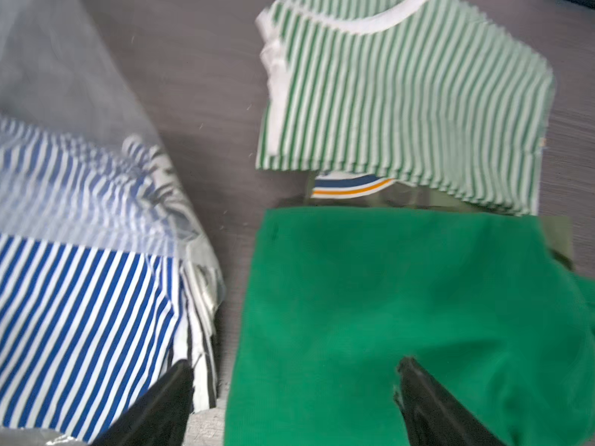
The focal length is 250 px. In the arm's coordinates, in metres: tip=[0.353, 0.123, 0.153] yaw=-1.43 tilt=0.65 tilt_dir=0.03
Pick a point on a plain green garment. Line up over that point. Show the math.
Plain green garment: pixel (363, 292)
Going straight down, the gripper lands at: (298, 325)
Offset right in the picture ~ 0.047 m
Offset up in the picture ~ 0.022 m
Picture right, in the arm's axes = (cos(yaw), sin(yaw)) = (cos(-1.43), sin(-1.43)) = (0.140, -0.990)
Picture up, in the arm's axes = (-sin(yaw), cos(yaw)) = (0.990, 0.140)
Move = offset right * picture right + offset up * picture up = 0.047 * (0.140, -0.990) + 0.022 * (0.990, 0.140) = (0.028, -0.043) m
Target = tip + move = (0.353, 0.123) + (0.028, -0.043) = (0.381, 0.080) m
Length of the move = sqrt(0.028**2 + (-0.043)**2) = 0.051 m
Lined up to begin with (within 0.02 m)? 0.051 >= 0.02, so no
